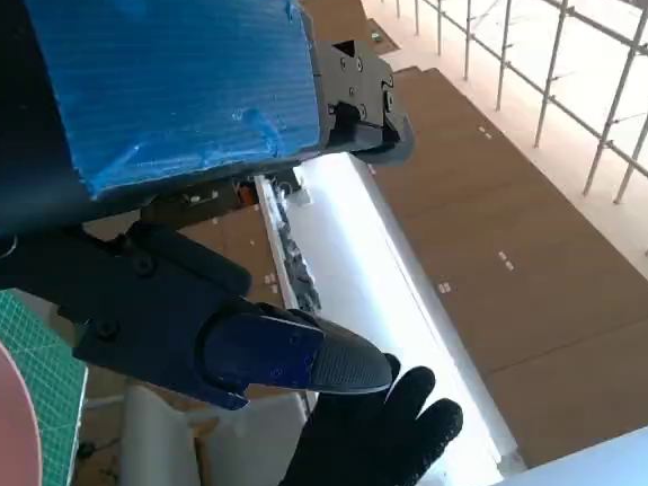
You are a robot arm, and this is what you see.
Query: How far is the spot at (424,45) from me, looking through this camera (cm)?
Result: 417.4 cm
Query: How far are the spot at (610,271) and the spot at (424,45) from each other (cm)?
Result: 303.4 cm
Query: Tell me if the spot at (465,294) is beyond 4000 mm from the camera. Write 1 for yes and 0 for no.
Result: 0
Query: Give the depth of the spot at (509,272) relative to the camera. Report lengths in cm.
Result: 202.5 cm
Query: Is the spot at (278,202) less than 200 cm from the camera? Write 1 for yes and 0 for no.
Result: 0
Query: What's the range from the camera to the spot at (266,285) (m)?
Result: 2.431 m
